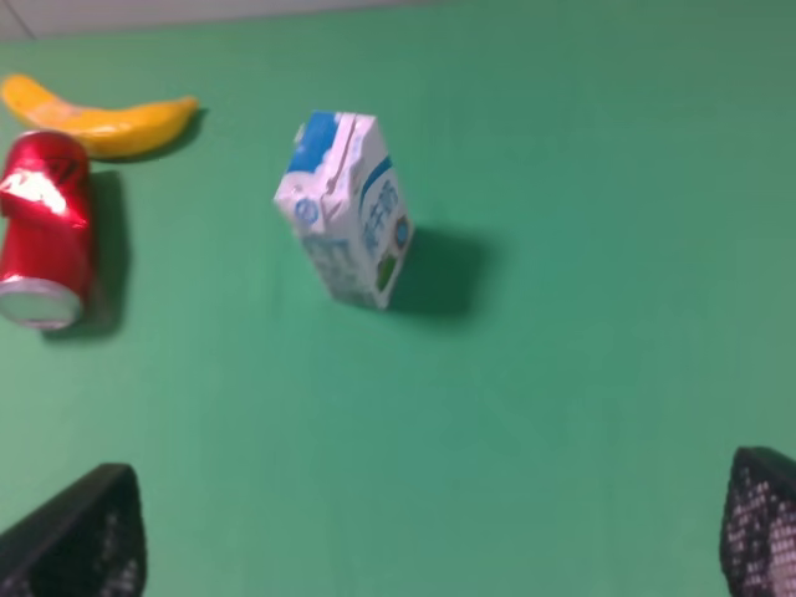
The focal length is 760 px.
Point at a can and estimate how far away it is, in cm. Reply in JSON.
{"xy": [45, 258], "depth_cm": 49.3}
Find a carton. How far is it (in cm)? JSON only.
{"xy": [338, 198], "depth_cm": 40.5}
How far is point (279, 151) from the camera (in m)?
0.58
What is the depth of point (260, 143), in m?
0.58
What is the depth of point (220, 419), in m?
0.47
